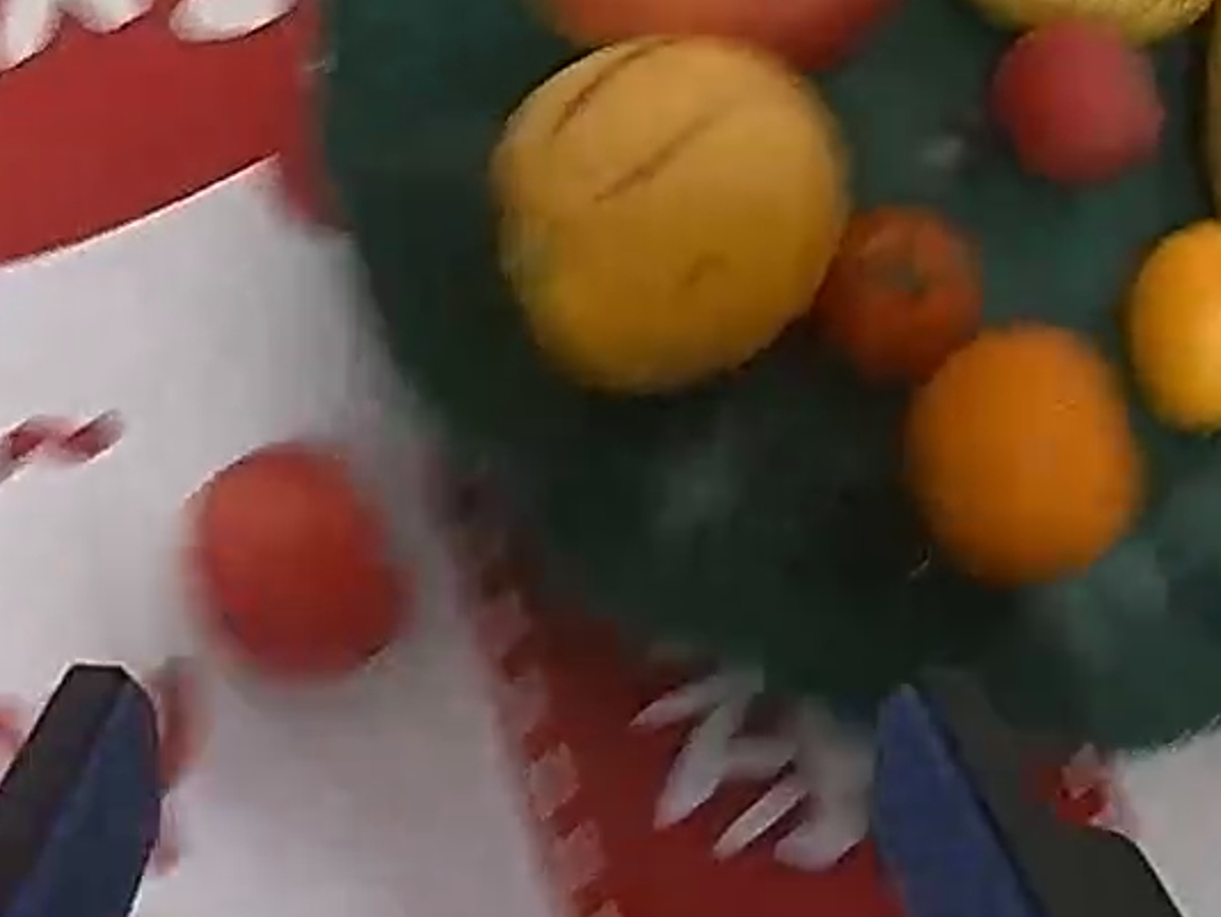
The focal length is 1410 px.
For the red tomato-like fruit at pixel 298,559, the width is 30 millimetres.
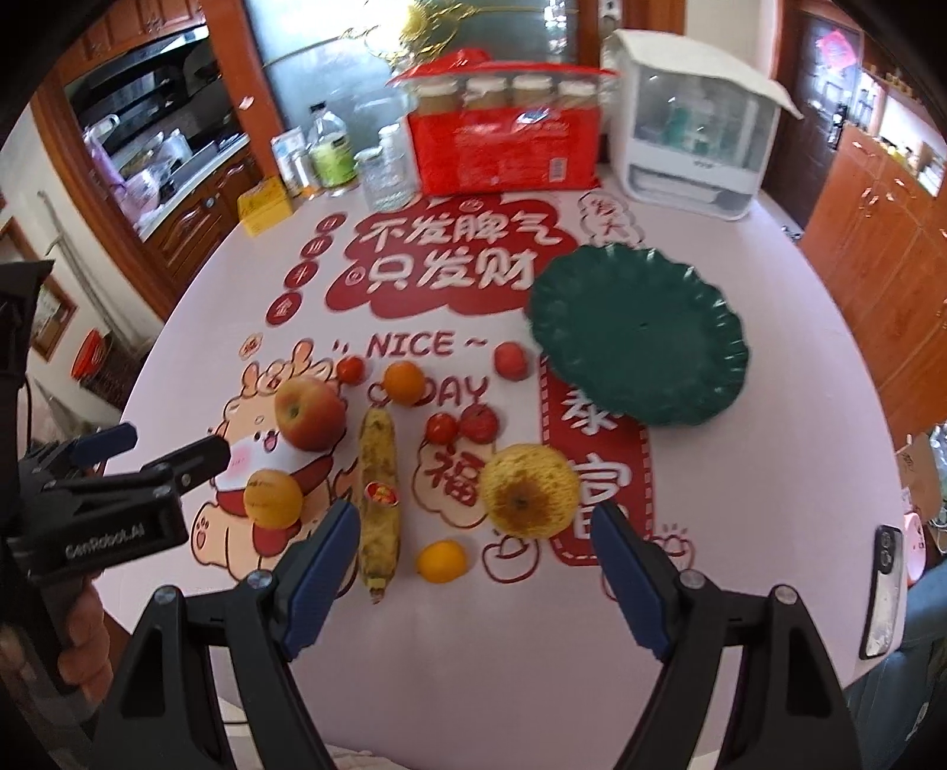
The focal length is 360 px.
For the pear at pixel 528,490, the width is 68 millimetres.
